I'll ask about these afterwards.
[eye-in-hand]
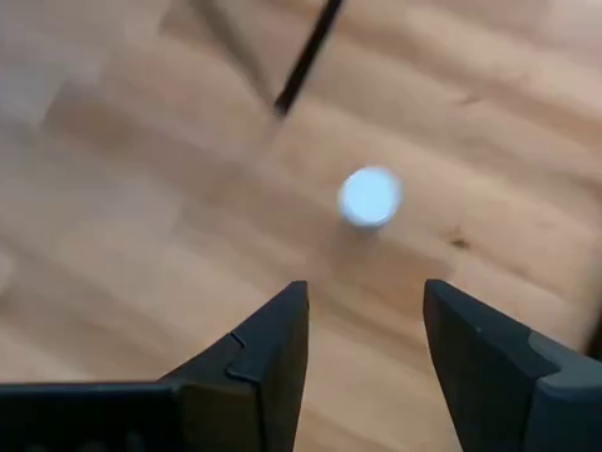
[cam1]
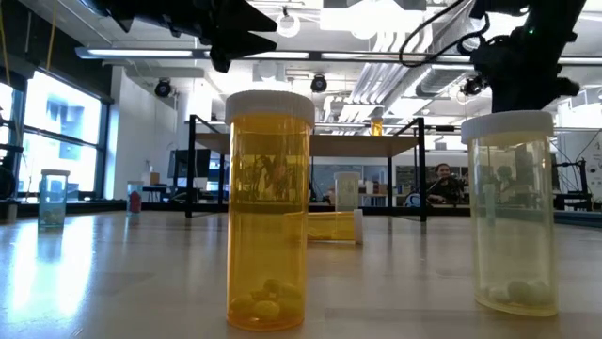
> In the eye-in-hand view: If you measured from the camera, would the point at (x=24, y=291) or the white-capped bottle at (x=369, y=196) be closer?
the white-capped bottle at (x=369, y=196)
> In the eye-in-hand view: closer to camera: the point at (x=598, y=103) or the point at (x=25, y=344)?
the point at (x=598, y=103)
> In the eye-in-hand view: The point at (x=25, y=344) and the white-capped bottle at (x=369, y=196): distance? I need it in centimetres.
24.6 centimetres
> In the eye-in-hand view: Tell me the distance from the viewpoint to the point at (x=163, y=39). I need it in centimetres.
28.1 centimetres
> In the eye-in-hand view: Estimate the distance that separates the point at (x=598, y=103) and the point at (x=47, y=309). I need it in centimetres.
37.2 centimetres
